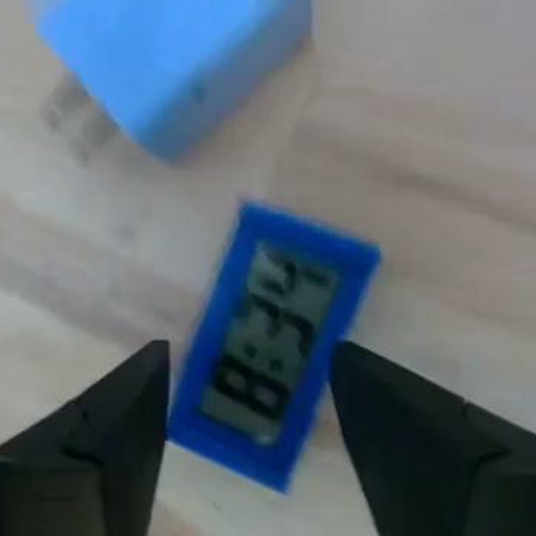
Operator: To point the jaws dead-on at the small blue digital clock, how much should they move horizontally and vertically in the gripper's frame?
Robot: You'd go 1.1 centimetres right and 1.8 centimetres up.
Operator: I'd like the distance from the camera to the small blue digital clock.
Robot: Roughly 11.2 centimetres from the viewpoint.
